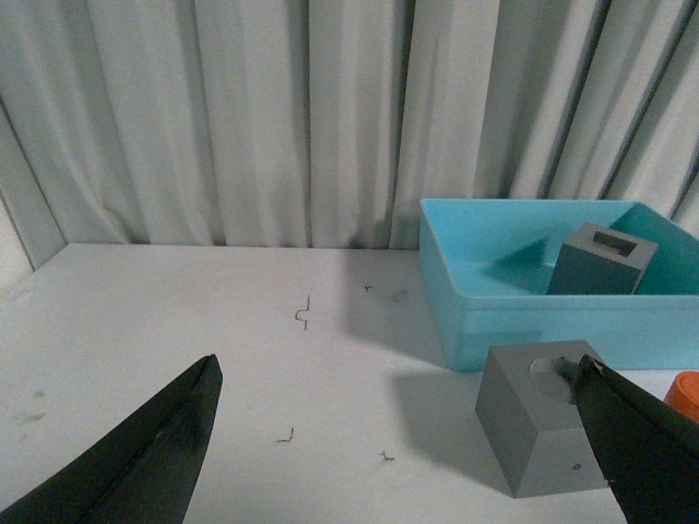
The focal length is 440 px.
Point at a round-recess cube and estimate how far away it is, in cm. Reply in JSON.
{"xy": [543, 429], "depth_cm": 29.9}
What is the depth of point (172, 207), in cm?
62.8
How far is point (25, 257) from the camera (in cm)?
59.9
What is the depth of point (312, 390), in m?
0.436
